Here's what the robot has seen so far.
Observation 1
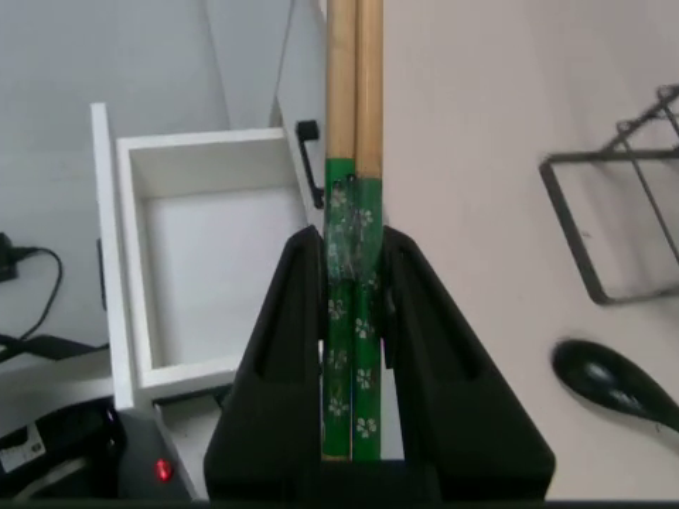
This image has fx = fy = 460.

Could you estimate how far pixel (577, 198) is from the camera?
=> Pixel (577, 198) appears at a camera distance of 363 millimeters.
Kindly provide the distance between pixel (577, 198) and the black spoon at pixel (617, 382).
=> The actual distance between pixel (577, 198) and the black spoon at pixel (617, 382) is close to 144 millimeters.
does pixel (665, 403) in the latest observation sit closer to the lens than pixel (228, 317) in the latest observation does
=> yes
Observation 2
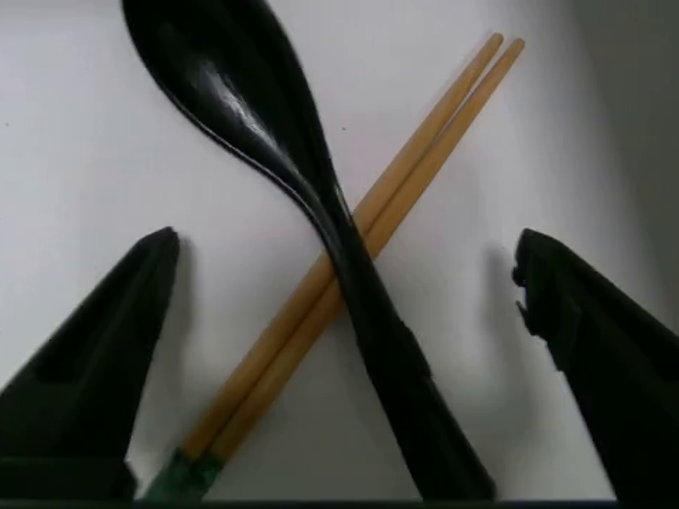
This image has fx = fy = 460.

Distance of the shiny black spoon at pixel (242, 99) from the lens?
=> The shiny black spoon at pixel (242, 99) lies at roughly 120 millimeters from the camera.
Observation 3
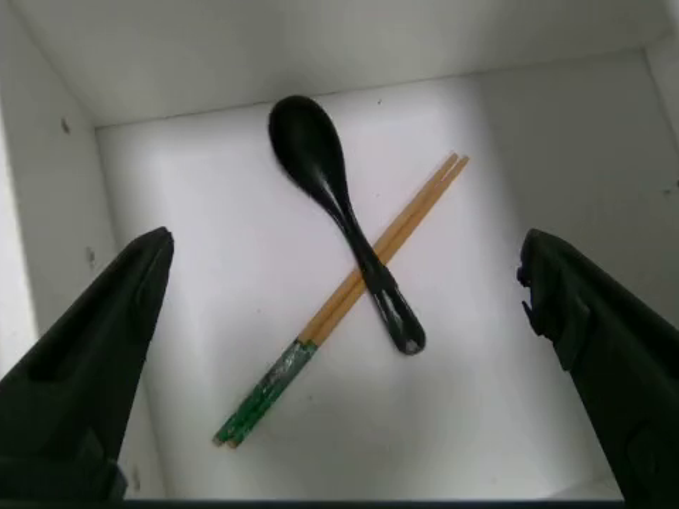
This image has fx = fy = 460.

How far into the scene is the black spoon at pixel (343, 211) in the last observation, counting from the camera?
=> The range from the camera to the black spoon at pixel (343, 211) in the last observation is 280 millimeters.
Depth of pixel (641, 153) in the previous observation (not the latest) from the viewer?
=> Pixel (641, 153) in the previous observation (not the latest) lies at roughly 154 millimeters from the camera.
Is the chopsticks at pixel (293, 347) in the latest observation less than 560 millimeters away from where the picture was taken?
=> yes
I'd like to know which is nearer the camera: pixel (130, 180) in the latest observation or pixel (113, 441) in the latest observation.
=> Looking at pixel (130, 180) in the latest observation and pixel (113, 441) in the latest observation, what sits nearer the lens is pixel (113, 441) in the latest observation.
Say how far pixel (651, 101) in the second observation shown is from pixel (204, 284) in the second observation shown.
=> The distance of pixel (651, 101) in the second observation shown from pixel (204, 284) in the second observation shown is about 156 millimeters.
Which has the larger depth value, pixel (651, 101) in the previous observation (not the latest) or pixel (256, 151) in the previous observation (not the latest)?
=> Of the pair pixel (651, 101) in the previous observation (not the latest) and pixel (256, 151) in the previous observation (not the latest), the one farther out is pixel (651, 101) in the previous observation (not the latest).
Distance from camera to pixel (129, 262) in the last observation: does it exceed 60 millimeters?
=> yes
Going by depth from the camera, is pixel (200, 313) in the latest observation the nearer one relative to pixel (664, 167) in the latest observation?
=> yes
